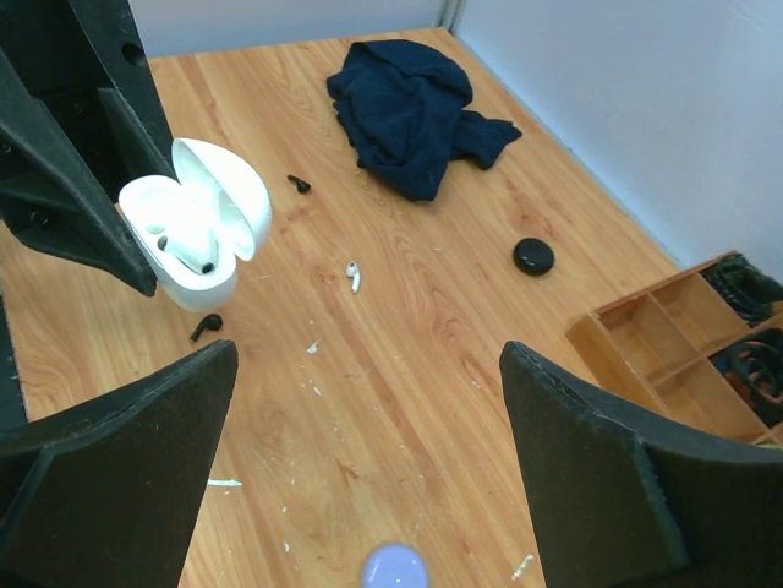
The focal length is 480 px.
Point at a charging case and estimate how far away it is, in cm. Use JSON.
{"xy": [218, 190], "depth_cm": 14.8}
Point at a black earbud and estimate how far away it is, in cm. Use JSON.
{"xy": [211, 324], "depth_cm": 43.1}
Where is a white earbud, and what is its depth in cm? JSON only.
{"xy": [351, 270], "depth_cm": 50.4}
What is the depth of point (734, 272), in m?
0.534
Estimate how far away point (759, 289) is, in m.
0.513
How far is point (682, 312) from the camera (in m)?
0.560
